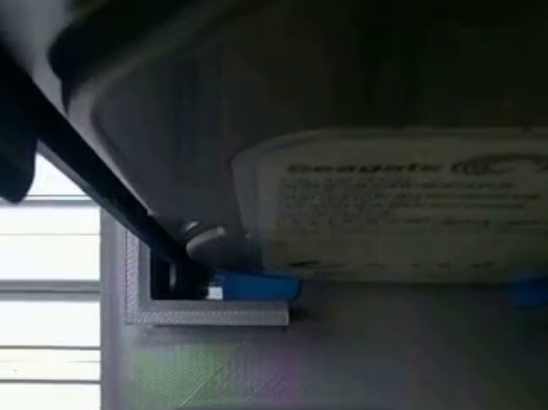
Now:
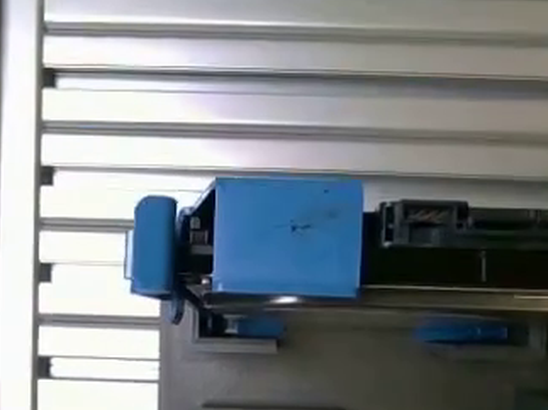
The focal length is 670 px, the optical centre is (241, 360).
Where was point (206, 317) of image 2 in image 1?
[166, 268]
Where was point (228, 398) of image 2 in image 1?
[212, 403]
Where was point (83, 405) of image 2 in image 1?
out of view
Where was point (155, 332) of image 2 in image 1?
[93, 306]
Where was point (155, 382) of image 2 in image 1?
[95, 381]
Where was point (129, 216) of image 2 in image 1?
hidden
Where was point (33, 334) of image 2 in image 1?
out of view
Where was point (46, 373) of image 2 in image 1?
out of view
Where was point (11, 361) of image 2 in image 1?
out of view
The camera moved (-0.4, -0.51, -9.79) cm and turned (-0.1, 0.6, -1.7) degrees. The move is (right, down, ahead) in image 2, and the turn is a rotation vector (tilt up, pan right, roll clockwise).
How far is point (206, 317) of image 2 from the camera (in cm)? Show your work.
Same point in image 1: (166, 268)
Lens distortion: small
With the camera's turn undone = (166, 268) rotated by (0.1, -0.6, 1.7) degrees = (162, 264)
Parallax in y = 264 - 317 = -53 px
Pixels from centre = 264 - 360 = -96 px
Depth = (focal length * move down - pixels from centre * move ahead) / parallax = (670 * (-0.51) - (-96) * (-9.79)) / (-53) = (-341.7 - 939.84) / (-53) = -1281.54 / (-53) = 24.2 cm
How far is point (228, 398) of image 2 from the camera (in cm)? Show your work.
Same point in image 1: (212, 403)
Lens distortion: small
With the camera's turn undone = (212, 403) rotated by (0.1, -0.6, 1.7) degrees = (204, 401)
Parallax in x = 204 - 228 = -24 px
Pixels from centre = 204 - 241 = -37 px
Depth = (focal length * move right - pixels from centre * move ahead) / parallax = (670 * (-0.4) - (-37) * (-9.79)) / (-24) = (-268 - 362.23) / (-24) = -630.23 / (-24) = 26.3 cm
